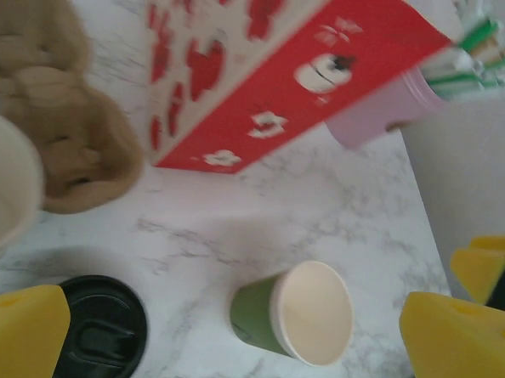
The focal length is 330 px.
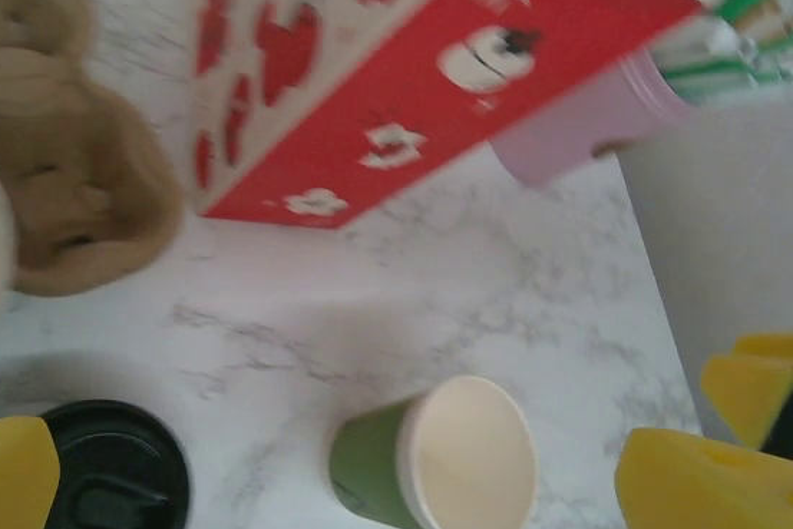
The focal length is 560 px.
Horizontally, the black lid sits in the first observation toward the left.
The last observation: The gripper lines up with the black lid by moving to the left.
